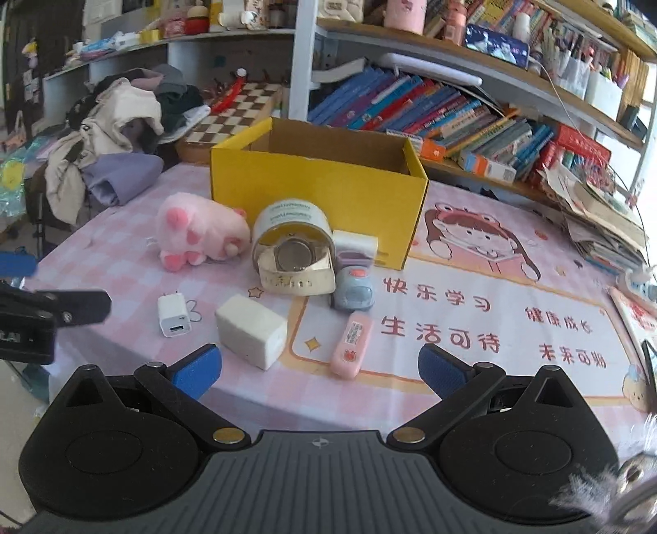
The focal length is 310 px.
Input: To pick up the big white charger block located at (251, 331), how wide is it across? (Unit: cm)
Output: 6.3 cm.
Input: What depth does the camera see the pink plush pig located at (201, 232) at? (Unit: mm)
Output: 300 mm.
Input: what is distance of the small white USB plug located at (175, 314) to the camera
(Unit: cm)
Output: 24.4 cm.
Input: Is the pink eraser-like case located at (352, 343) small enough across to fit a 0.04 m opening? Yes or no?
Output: Yes.
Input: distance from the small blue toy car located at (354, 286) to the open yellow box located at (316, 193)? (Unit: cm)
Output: 11.0 cm.
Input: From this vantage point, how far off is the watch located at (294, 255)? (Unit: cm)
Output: 31.3 cm.
